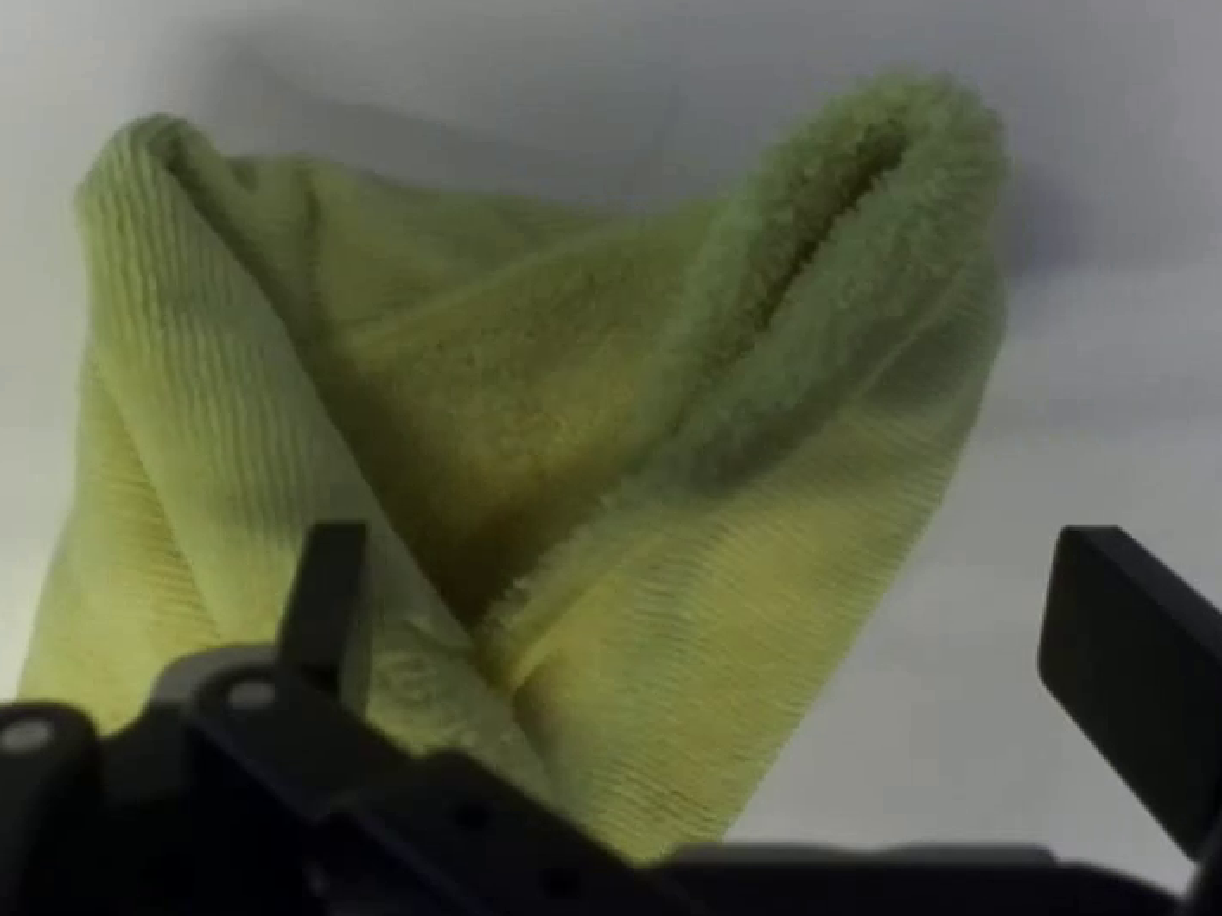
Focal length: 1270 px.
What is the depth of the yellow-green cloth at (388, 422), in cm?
19.3
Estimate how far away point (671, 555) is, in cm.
18.6
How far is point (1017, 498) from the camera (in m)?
0.233
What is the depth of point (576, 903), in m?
0.083
